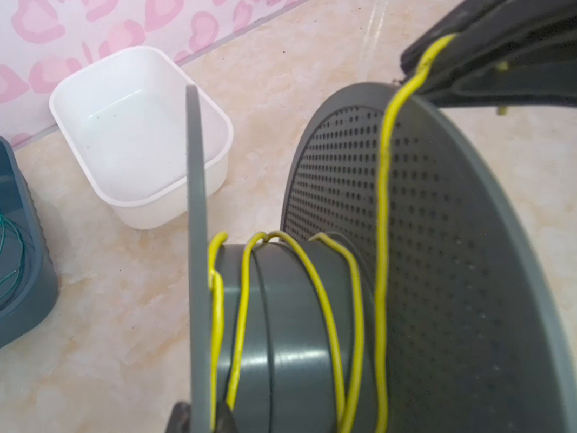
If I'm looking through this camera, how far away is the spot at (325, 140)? Its depth is about 0.165 m.
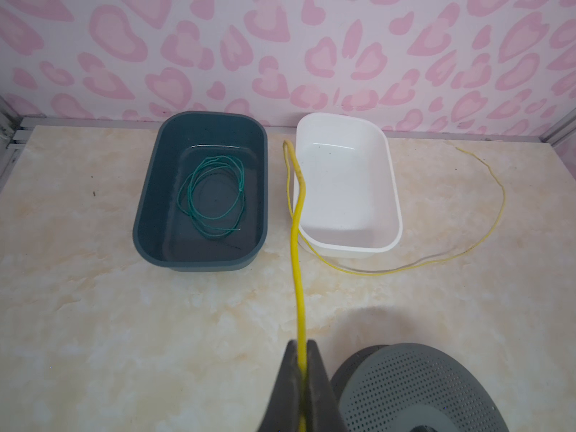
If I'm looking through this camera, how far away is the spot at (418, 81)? Its depth is about 0.458 m.
